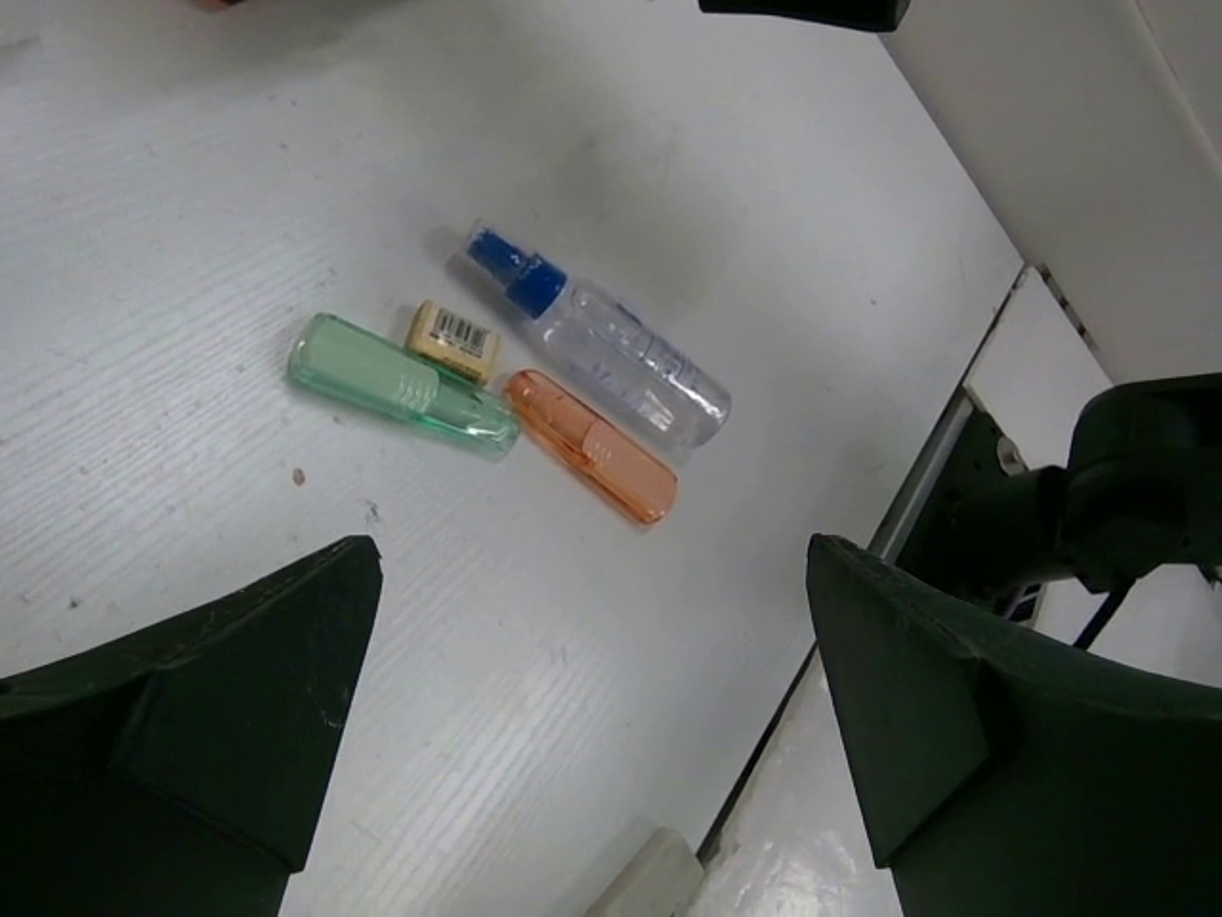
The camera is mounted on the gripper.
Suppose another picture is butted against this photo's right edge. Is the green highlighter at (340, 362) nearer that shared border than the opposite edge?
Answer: No
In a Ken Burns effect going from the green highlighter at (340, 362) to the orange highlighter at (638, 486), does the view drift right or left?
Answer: Right
